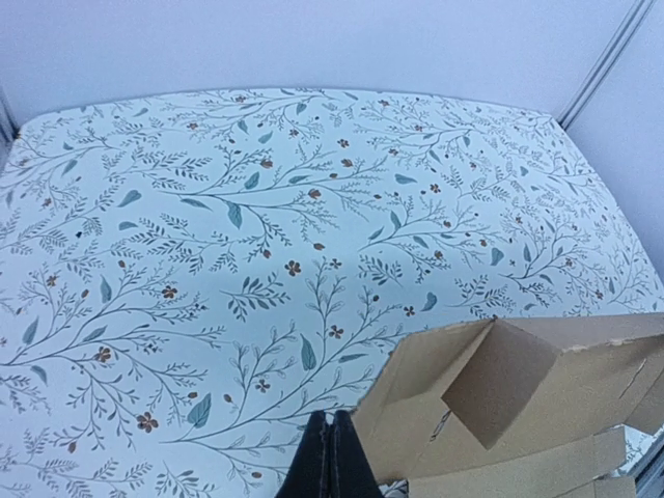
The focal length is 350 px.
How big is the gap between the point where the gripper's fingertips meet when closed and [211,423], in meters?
0.223

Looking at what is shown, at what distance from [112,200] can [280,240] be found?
20.8 centimetres

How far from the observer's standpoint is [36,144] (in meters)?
0.382

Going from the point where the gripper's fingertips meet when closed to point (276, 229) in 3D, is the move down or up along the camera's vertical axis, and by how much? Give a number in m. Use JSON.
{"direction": "up", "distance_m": 0.068}

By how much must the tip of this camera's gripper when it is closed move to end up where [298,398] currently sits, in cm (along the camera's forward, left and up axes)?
(19.9, 2.7, -8.4)

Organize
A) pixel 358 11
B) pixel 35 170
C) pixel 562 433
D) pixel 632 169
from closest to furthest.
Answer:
pixel 562 433, pixel 35 170, pixel 358 11, pixel 632 169

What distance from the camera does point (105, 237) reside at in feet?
1.099

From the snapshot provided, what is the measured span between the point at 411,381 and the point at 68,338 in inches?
12.19

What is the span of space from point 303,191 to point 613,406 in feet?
1.488

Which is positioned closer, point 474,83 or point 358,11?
point 358,11

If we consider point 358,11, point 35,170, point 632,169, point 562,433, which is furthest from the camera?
point 632,169

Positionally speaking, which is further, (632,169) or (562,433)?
(632,169)

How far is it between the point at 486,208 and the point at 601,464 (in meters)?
0.391

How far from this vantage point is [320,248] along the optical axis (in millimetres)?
381

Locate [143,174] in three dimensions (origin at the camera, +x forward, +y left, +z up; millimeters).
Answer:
(389, 228, 85)

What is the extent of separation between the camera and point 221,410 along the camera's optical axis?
10.73 inches

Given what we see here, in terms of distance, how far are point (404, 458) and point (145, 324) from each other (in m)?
0.254

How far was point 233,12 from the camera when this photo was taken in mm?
406

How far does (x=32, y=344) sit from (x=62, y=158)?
0.259 m

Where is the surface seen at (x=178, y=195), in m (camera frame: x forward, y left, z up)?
(0.383, 0.174, 0.056)

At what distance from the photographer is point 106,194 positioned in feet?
1.193

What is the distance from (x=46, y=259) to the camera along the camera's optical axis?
303 millimetres

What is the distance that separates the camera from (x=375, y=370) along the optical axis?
0.320m

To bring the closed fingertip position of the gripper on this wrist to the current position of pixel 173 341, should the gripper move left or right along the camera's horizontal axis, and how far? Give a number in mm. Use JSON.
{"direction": "left", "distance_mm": 143}

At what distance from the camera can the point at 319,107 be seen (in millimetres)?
521

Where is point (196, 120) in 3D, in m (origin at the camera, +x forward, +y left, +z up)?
(0.456, 0.187, 0.174)

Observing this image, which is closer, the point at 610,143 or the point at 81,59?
the point at 81,59
